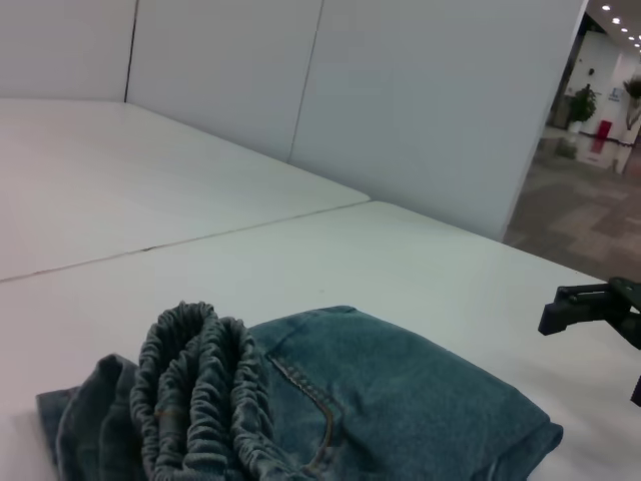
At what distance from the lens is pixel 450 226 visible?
90.7 centimetres

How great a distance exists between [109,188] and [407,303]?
1.231 feet

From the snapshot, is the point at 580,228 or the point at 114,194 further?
the point at 580,228

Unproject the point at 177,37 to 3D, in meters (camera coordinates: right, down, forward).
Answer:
(-0.263, -0.400, 1.187)

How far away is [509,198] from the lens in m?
0.89

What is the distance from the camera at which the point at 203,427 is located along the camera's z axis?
236 mm

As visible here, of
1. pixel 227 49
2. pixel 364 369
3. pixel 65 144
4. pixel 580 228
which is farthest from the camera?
pixel 580 228

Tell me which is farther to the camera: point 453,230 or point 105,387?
point 453,230

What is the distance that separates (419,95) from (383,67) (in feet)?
0.26

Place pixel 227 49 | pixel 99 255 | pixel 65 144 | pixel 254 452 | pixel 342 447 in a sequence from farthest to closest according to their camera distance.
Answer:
pixel 227 49
pixel 65 144
pixel 99 255
pixel 342 447
pixel 254 452

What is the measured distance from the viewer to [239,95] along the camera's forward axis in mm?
1133

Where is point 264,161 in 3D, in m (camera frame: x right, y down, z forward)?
(-0.085, -0.143, 1.052)

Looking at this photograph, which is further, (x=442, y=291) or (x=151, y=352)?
(x=442, y=291)

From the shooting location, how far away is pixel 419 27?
0.93m

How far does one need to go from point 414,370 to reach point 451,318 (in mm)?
219

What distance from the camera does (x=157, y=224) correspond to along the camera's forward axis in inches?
25.23

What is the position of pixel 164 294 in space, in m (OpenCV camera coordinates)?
(-0.121, 0.040, 0.495)

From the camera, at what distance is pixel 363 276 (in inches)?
24.87

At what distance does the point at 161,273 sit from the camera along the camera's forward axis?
53.2cm

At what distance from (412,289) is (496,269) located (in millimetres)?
177

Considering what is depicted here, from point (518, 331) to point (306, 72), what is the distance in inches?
25.02

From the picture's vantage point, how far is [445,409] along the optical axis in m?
0.34

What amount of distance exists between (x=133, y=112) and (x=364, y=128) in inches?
19.25
